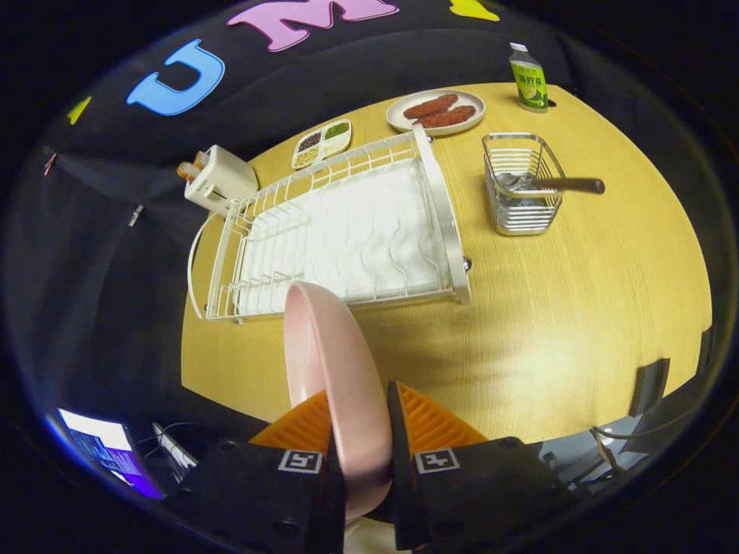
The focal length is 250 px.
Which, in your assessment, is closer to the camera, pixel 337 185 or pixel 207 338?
pixel 337 185

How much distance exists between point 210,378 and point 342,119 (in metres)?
0.761

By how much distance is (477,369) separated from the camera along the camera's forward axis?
0.768ft

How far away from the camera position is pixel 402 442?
0.241 feet

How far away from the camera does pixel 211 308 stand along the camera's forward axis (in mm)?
356

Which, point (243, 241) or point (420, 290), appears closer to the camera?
point (420, 290)

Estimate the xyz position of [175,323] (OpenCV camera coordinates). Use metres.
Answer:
(-0.821, 0.214, 0.816)

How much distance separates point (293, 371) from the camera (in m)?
0.229

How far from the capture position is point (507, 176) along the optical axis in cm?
26.9

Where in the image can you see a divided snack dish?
[322, 143]

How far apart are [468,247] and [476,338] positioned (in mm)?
124

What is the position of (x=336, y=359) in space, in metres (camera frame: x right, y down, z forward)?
(-0.013, 0.039, 0.097)

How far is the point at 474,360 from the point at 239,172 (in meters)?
0.634

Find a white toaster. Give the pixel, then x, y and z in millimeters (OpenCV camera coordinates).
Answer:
(218,181), at (-332, -246, 446)

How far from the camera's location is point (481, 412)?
21.3 cm

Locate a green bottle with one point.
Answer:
(529, 78)

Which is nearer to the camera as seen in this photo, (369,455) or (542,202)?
(369,455)

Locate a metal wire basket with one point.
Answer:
[520, 192]

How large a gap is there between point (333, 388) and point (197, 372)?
57.9 cm

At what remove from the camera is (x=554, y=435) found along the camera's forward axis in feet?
0.522

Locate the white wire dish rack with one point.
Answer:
[335,230]

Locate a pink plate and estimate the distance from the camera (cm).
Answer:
(331,361), 9.6 cm

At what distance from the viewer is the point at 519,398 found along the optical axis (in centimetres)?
20.0
